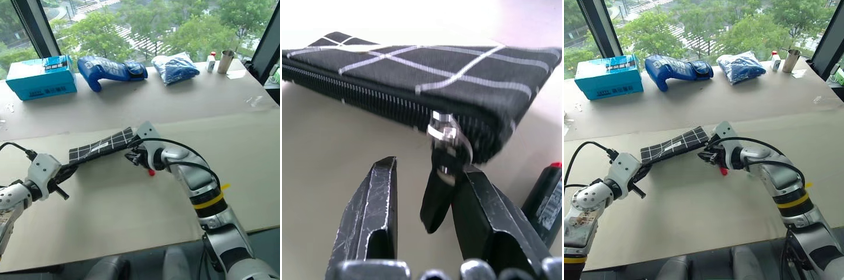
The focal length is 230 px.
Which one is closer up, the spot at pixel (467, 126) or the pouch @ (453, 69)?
spot at pixel (467, 126)

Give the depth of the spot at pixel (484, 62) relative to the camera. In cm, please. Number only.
11.4

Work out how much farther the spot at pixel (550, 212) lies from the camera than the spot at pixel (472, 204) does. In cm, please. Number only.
5.2

